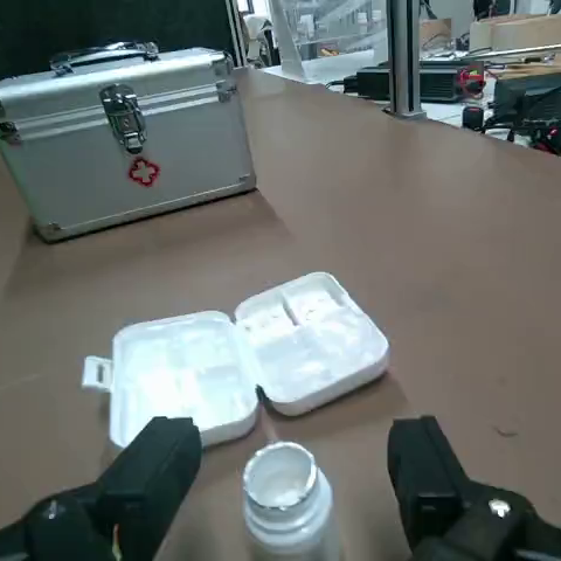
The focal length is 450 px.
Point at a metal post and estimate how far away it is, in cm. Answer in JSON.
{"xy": [404, 105], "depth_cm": 77.6}
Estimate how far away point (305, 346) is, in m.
0.27
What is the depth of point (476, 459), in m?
0.21
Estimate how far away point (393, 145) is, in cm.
66.0
